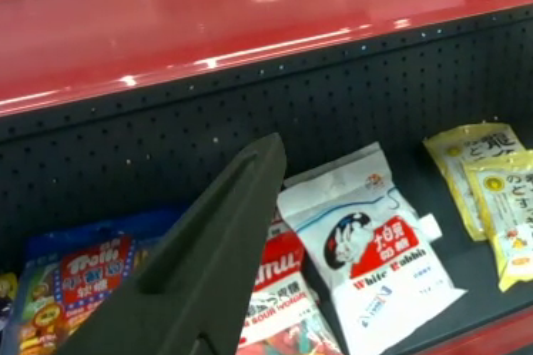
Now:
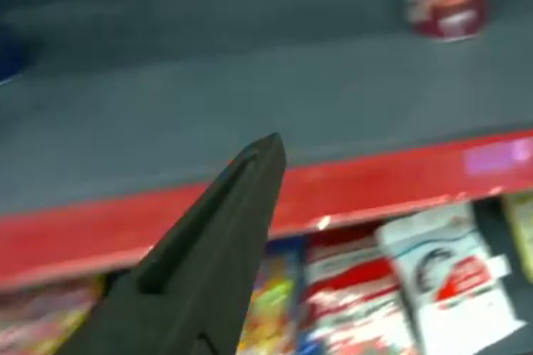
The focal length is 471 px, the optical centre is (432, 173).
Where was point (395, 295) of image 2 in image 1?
[296, 278]
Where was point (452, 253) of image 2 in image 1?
[370, 217]
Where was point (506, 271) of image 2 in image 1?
[437, 233]
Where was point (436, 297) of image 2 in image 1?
[352, 273]
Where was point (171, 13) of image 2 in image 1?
out of view
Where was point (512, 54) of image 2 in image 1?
out of view
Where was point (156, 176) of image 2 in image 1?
out of view
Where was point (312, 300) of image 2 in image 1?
hidden
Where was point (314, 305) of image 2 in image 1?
hidden
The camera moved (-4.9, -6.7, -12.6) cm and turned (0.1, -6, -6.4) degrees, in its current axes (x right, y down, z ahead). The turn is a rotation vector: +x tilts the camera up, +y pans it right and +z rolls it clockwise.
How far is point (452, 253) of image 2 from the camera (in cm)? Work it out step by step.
In image 1: (370, 217)
Lens distortion: small
Corrected for the turn = (370, 217) rotated by (-0.1, 6, 6.4) degrees = (415, 213)
Parallax in y = 213 - 253 = -40 px
Pixels from centre = 213 - 173 = 40 px
Depth = (focal length · move down - pixels from centre · move ahead) / parallax = (471 · (-6.7) - 40 · (-12.6)) / (-40) = (-3155.7 - (-504)) / (-40) = -2651.7 / (-40) = 66.3 cm
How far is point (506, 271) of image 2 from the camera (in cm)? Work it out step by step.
In image 1: (437, 233)
Lens distortion: small
Corrected for the turn = (437, 233) rotated by (-0.1, 6, 6.4) degrees = (480, 237)
Parallax in y = 237 - 271 = -34 px
Pixels from centre = 237 - 173 = 64 px
Depth = (focal length · move down - pixels from centre · move ahead) / parallax = (471 · (-6.7) - 64 · (-12.6)) / (-34) = (-3155.7 - (-806.4)) / (-34) = -2349.3 / (-34) = 69.1 cm
